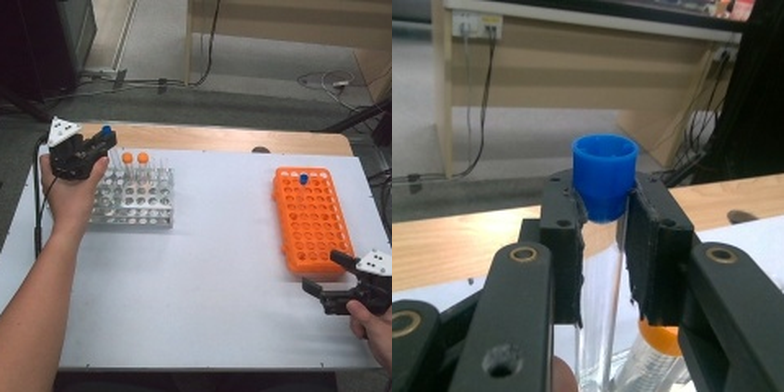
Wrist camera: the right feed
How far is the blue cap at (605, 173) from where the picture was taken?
9.4 cm.

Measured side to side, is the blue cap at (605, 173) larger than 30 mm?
No.

